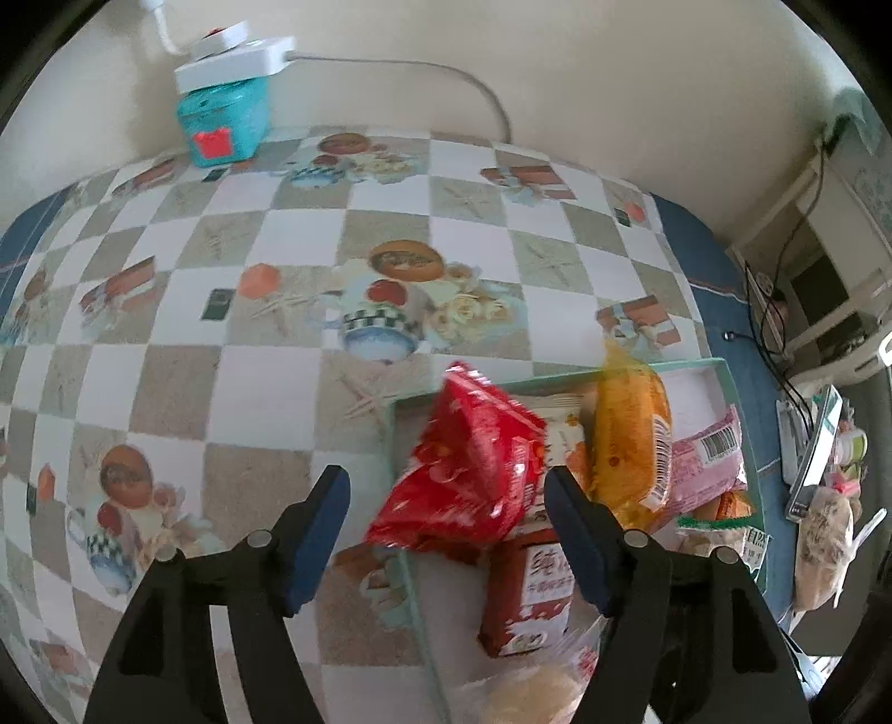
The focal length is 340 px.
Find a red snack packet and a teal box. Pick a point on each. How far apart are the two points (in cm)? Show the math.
Red snack packet: at (466, 488), depth ≈ 13.3 cm
Teal box: at (224, 129), depth ≈ 19.6 cm
Gap across the image ≈ 34.2 cm
Depth gap = 19.6 - 13.3 = 6.3 cm
Distance = sqrt(gap across the image^2 + depth gap^2) = sqrt(34.2^2 + 6.3^2) = 34.8 cm
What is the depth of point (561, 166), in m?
0.310
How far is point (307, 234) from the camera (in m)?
0.219
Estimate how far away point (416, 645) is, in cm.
14.2
